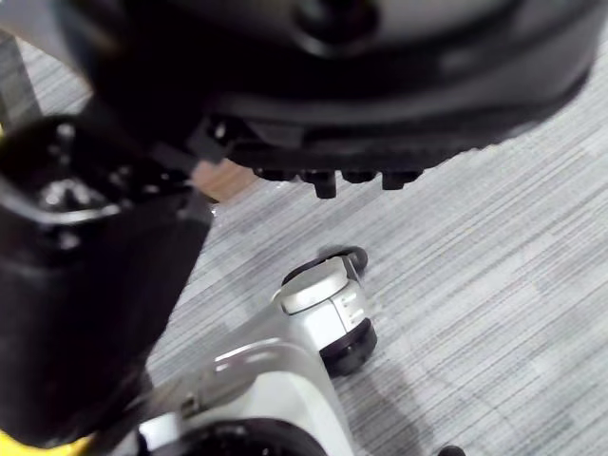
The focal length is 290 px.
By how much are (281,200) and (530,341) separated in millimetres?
601

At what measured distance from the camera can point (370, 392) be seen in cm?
60.2

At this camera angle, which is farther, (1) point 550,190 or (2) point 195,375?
(1) point 550,190

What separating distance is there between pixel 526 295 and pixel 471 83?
0.70 metres

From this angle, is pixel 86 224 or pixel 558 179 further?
pixel 558 179

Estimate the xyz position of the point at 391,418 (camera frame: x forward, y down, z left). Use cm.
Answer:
(59.0, 37.6, -17.0)

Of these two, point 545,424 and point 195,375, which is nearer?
point 195,375

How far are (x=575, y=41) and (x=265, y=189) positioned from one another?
2.161 ft

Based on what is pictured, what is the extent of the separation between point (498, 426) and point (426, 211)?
1.473ft

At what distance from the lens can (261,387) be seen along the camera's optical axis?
128 mm

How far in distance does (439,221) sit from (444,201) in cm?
4.7

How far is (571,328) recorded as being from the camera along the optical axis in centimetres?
56.8

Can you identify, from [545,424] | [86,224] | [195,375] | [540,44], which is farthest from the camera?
[545,424]

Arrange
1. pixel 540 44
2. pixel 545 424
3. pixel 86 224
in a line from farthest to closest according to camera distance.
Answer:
pixel 545 424 → pixel 540 44 → pixel 86 224

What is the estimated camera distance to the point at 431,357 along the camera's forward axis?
595 millimetres

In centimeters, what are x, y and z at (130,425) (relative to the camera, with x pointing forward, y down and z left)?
(8.2, 5.4, 5.1)

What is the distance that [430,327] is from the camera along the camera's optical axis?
1.981 ft

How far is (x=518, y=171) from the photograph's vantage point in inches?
24.72

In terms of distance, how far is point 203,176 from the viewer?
0.60m

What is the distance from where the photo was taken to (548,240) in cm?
59.8

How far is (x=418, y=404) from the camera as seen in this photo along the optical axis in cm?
58.7

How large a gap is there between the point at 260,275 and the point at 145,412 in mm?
559

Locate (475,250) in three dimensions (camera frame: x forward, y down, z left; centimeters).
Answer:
(61.4, 3.3, -35.7)
